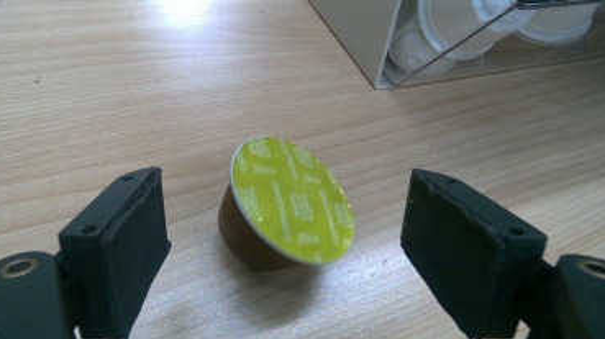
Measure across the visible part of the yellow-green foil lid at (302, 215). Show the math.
Actual span ≈ 5.2 cm
Opposite edges: (248, 142), (335, 259)
Apparent span = sqrt((335 - 248)^2 + (259 - 142)^2) = 146 px
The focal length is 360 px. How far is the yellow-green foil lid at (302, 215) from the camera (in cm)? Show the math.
Distance from the camera = focal length * actual span / apparent span = 360 * 5.2 / 146 = 12.8 cm
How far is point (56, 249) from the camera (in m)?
0.14
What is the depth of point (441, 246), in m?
0.09
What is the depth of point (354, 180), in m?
0.18
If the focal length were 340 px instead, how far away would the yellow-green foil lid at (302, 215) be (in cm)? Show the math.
Distance from the camera = focal length * actual span / apparent span = 340 * 5.2 / 146 = 12.1 cm
